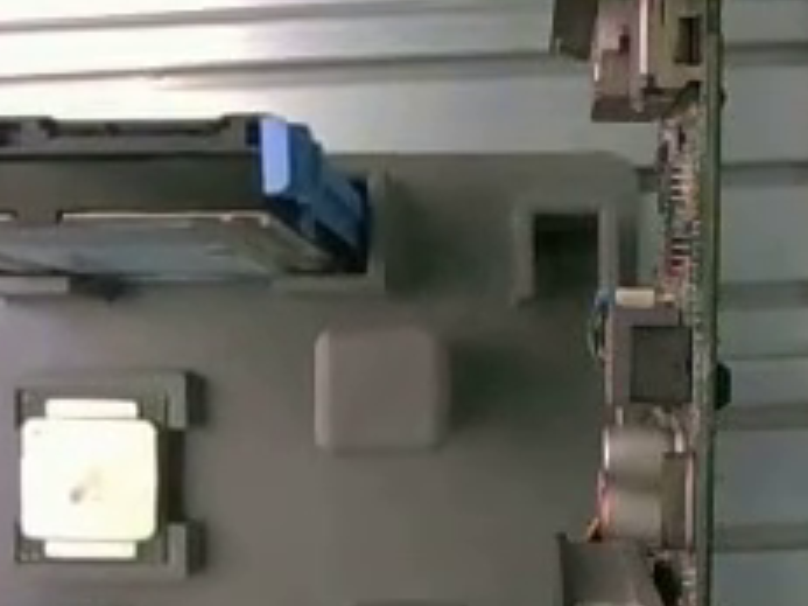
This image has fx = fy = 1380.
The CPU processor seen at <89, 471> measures 1.7 inches across.
